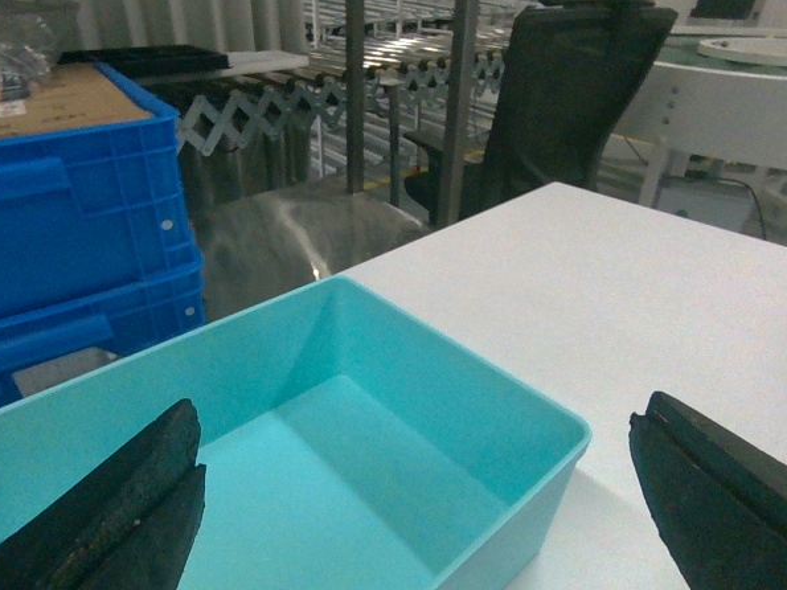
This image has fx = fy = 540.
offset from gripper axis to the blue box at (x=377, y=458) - Left 0.7 centimeters / down 24.6 centimeters.
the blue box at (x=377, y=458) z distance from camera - 40.1 centimeters.
